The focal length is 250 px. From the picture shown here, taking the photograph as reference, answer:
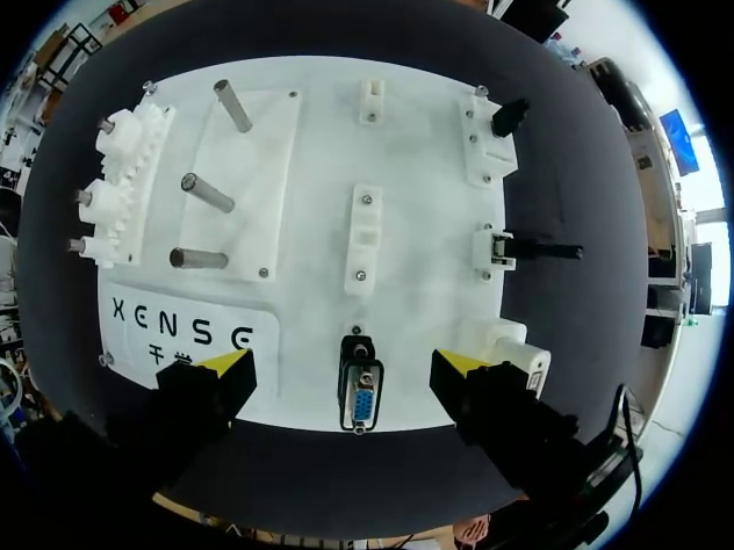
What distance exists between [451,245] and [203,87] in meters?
0.211

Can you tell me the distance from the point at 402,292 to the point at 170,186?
0.527 ft

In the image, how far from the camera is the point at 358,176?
0.130m

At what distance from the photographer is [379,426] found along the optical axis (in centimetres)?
13.7

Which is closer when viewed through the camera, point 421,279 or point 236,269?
point 236,269

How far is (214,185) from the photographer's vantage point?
0.112 meters

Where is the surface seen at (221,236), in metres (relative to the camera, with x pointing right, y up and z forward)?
(-0.077, 0.020, 0.113)

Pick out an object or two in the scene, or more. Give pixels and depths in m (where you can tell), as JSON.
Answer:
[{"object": "black plug", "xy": [508, 113], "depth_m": 0.099}, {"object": "blue-faced multi-pin plug", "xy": [359, 398], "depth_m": 0.085}, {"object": "thin black connector", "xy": [542, 247]}, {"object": "white block", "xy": [515, 351], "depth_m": 0.098}]

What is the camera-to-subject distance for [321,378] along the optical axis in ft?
0.428

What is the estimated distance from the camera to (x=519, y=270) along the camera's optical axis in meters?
0.157

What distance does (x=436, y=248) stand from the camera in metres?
0.137

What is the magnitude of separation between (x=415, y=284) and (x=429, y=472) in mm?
164

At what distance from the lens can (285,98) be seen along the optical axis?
0.116 metres

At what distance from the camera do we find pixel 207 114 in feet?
0.372

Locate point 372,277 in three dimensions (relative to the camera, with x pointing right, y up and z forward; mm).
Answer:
(3, -2, 130)

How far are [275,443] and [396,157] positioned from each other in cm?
20.3

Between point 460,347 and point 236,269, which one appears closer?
point 236,269
